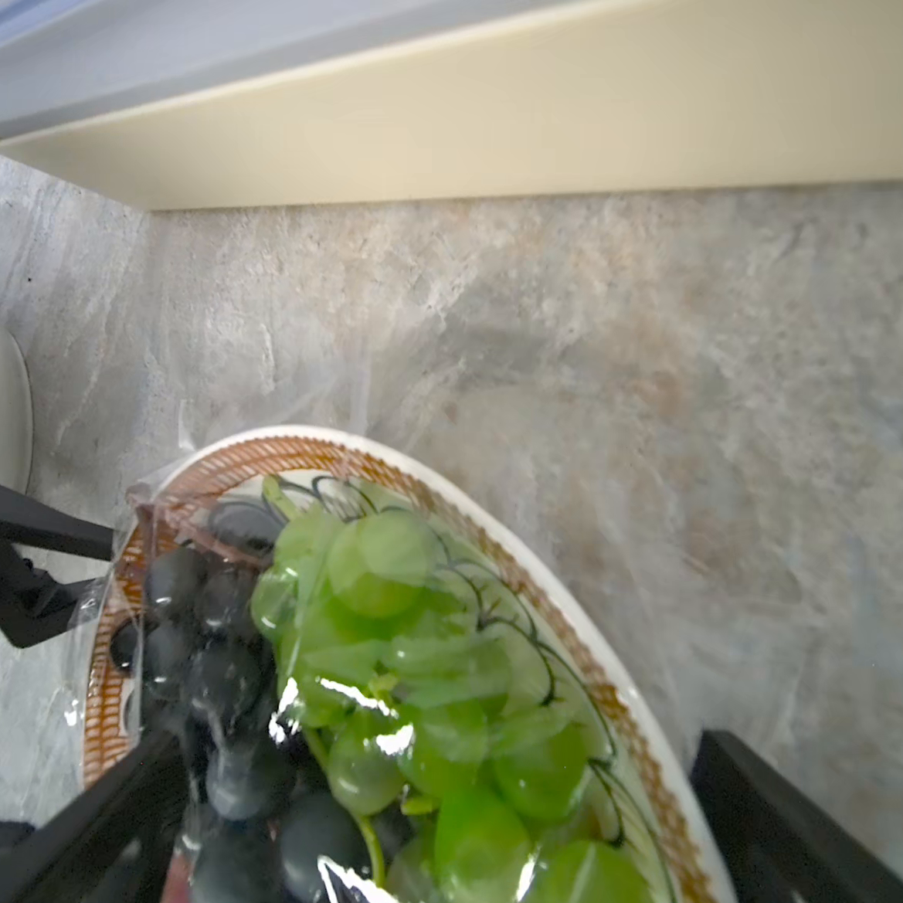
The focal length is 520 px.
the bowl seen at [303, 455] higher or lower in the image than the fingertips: higher
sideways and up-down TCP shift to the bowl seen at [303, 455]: left: 0.03 m / up: 0.04 m
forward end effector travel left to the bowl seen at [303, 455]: 0.05 m
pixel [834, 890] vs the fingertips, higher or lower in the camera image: lower
